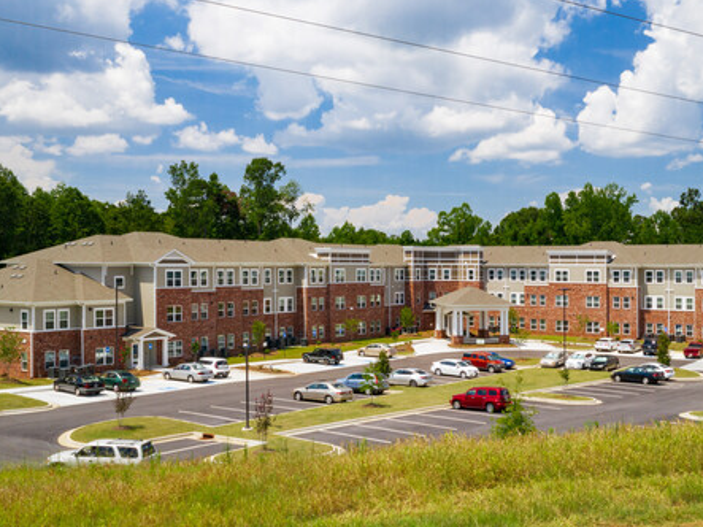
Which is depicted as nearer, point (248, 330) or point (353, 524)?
point (353, 524)

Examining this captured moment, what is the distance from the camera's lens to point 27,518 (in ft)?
38.3

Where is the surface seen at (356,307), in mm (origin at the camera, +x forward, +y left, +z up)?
(76354, -547, -4579)

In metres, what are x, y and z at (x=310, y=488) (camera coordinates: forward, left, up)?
(13.02, 0.73, -4.01)

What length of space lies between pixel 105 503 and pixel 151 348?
46.1 m

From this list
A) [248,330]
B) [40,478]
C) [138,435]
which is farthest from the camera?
[248,330]

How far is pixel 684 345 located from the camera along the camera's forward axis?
69395 millimetres

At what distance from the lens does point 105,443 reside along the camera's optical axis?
26482 millimetres

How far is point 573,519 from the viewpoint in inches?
440

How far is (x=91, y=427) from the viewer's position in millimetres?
35805

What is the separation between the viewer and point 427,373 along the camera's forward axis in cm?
5216

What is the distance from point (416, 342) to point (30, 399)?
39612 millimetres

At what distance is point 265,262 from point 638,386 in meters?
35.5

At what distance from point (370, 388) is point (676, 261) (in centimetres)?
4298

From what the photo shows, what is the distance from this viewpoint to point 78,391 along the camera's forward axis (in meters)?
46.0

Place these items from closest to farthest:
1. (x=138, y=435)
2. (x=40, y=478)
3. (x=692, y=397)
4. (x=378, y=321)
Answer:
(x=40, y=478) < (x=138, y=435) < (x=692, y=397) < (x=378, y=321)

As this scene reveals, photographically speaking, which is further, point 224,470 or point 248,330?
point 248,330

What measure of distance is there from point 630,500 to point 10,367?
4843 cm

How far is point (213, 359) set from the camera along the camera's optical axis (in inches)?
2142

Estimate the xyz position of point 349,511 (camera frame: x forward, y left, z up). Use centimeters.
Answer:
(1195, 2, -409)

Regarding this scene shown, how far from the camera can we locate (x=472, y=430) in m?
33.0

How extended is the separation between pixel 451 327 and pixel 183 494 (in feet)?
215

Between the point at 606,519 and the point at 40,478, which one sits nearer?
the point at 606,519
